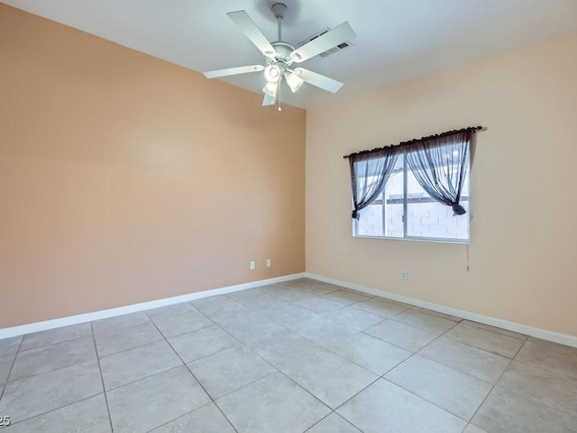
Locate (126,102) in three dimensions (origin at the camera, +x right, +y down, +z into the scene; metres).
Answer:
(-2.00, -1.41, 3.22)

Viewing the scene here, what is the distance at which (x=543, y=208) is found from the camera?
2909 mm

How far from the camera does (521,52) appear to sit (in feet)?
9.96

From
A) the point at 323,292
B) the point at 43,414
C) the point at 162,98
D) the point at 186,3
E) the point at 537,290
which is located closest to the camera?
the point at 43,414

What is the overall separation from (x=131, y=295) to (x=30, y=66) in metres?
2.70

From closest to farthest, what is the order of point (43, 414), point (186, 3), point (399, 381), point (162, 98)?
point (43, 414) < point (399, 381) < point (186, 3) < point (162, 98)

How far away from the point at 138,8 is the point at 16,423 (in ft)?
11.1

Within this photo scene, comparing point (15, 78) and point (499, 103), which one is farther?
point (499, 103)

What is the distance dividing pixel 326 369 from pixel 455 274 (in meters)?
2.25

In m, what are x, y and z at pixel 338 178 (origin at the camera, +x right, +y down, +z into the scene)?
(0.87, -0.67, 4.72)

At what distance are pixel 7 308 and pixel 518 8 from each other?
221 inches

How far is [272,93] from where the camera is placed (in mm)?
2770

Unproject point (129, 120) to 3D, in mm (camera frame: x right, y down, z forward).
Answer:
(-1981, -1194, 3249)

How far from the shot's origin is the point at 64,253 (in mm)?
2845

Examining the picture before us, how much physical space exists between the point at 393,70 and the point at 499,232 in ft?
7.87

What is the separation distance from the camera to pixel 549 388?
2.03 m

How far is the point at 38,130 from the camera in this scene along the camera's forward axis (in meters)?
2.69

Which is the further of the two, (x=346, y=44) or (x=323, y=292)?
(x=323, y=292)

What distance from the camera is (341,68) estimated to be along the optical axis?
3600 millimetres

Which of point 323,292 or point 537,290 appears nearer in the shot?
point 537,290

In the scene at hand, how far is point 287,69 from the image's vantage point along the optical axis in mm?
2640

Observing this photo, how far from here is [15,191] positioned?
259 cm

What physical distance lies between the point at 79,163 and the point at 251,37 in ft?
7.70
